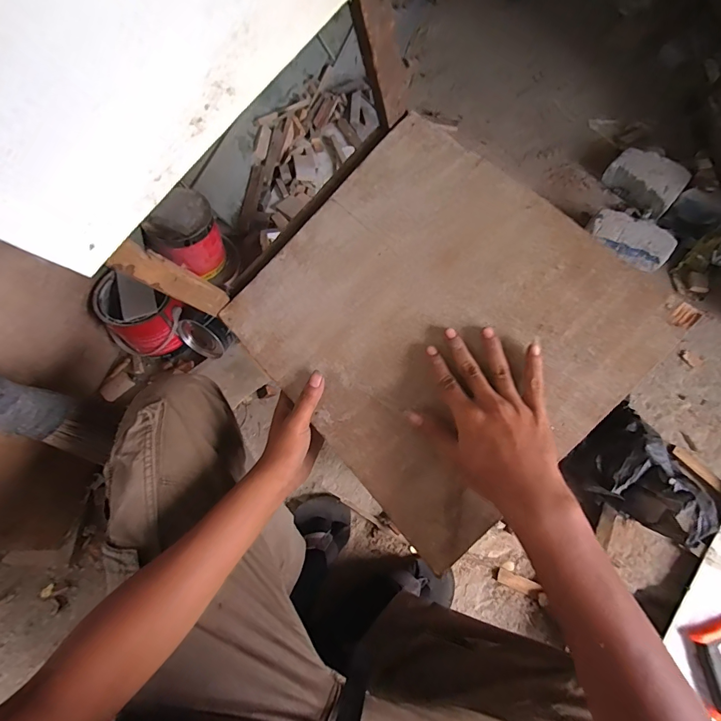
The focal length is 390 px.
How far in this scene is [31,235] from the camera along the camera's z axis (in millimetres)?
267

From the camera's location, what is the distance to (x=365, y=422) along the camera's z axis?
0.419 metres

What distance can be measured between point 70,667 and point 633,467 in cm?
80.3

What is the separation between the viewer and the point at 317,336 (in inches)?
17.62

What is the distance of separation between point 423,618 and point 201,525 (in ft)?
1.272

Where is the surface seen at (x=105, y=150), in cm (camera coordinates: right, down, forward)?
(-17.4, -14.4, 26.9)

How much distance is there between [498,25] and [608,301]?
1.780 meters

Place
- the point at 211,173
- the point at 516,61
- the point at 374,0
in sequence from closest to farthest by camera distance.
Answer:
the point at 374,0 < the point at 211,173 < the point at 516,61

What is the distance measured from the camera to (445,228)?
17.05 inches

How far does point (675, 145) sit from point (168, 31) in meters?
1.623

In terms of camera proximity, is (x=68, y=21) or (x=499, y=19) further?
(x=499, y=19)

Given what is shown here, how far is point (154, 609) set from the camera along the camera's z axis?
13.85 inches

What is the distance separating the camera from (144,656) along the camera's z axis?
0.339m

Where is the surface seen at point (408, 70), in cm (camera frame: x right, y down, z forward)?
(16.8, -101.8, 138.2)

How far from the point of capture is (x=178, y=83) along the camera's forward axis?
0.271 meters

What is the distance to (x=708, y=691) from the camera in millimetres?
632

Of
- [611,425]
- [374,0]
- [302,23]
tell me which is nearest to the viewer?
[302,23]

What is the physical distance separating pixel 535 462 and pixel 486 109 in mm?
1392

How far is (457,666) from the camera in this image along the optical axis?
0.508 m

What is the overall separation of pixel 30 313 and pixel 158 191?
566 millimetres

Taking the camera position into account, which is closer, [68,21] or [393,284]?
[68,21]

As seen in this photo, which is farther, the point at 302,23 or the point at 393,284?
the point at 393,284

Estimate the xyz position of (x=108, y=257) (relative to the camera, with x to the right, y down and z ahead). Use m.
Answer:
(-0.207, -0.085, 0.325)
